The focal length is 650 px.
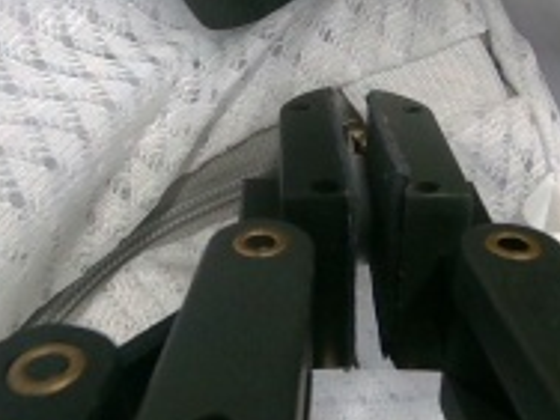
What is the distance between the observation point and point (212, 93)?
0.124 metres

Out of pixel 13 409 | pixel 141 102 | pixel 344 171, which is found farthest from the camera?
pixel 141 102

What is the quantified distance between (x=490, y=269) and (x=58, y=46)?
86 millimetres

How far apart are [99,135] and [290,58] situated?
42mm

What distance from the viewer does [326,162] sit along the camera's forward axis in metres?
0.089

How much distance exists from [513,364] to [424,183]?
27mm

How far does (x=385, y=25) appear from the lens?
0.437ft

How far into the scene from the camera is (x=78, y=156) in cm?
11.1

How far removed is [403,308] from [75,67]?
0.073 meters

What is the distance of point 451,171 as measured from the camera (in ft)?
0.272

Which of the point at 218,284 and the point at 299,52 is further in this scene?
the point at 299,52

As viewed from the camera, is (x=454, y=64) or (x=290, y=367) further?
(x=454, y=64)

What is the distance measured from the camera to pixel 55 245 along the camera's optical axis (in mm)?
99

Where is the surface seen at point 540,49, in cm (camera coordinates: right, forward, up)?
(7.9, 18.9, 4.9)

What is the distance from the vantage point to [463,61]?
137 mm

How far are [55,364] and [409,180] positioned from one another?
4.6 centimetres

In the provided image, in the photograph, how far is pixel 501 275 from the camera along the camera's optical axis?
0.069 m

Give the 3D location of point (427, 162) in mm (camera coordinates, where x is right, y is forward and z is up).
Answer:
(20, 85, 6)

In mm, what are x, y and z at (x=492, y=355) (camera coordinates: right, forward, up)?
(21, 65, -15)

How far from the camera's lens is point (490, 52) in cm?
13.8

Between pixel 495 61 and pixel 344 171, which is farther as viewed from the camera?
pixel 495 61

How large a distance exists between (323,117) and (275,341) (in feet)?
0.158

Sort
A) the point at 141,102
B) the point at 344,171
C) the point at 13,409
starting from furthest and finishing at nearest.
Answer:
the point at 141,102 > the point at 344,171 > the point at 13,409
